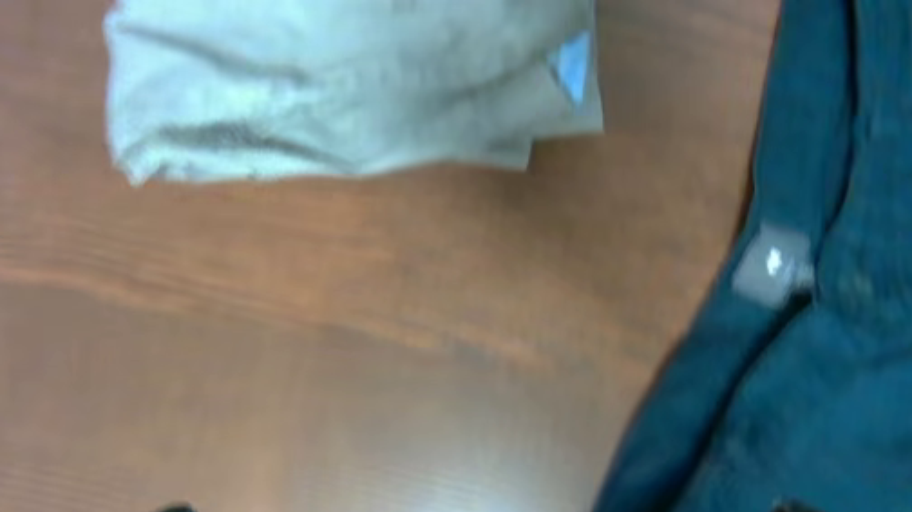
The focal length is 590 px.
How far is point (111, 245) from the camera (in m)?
0.36
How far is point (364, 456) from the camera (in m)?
0.34
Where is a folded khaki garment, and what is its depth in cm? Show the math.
Pixel: (335, 91)
Edges: (106, 92), (595, 82)
Size in the image = sqrt((595 - 106)^2 + (92 - 82)^2) = 489 px
Real size ≈ 27.3 cm
Distance from the camera = focal length * real size / size in the image = 590 * 27.3 / 489 = 32.9 cm
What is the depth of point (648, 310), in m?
0.33
